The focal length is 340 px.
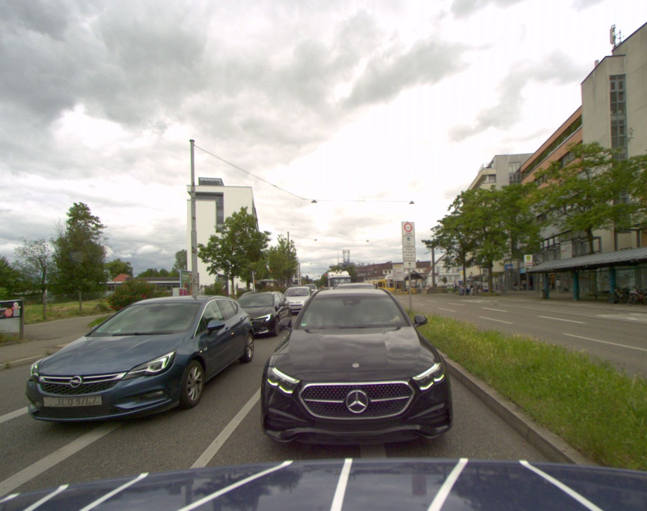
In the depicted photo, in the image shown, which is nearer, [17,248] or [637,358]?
[637,358]

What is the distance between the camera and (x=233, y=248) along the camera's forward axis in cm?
2951

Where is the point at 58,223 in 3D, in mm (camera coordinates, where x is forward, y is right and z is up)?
(50707, -36136, 4045)

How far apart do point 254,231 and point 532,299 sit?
25.3m

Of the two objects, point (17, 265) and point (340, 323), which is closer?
point (340, 323)

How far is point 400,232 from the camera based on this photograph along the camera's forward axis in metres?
14.2

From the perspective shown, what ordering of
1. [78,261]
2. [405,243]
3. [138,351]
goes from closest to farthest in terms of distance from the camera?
1. [138,351]
2. [405,243]
3. [78,261]

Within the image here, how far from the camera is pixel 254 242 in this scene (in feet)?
93.0

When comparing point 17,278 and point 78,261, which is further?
point 78,261

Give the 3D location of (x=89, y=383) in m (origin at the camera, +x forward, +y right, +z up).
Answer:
(3.72, -2.46, -1.38)

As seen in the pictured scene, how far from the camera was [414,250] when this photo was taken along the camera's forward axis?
46.8 ft

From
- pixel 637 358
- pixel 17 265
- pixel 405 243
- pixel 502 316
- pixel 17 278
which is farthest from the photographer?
pixel 17 265

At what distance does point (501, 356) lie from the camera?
546cm

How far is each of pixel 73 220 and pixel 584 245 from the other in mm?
69555

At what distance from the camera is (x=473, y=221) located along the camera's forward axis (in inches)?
1423

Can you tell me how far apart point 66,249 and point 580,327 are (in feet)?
187

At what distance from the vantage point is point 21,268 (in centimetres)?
4400

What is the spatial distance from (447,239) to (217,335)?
128 feet

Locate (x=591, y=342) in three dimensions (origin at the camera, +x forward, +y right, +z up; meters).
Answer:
(9.03, 7.75, -2.49)

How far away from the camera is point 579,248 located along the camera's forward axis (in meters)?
33.2

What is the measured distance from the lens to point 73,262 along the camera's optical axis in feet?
161

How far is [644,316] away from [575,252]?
27354mm

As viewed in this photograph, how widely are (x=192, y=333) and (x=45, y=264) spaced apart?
55.6 metres
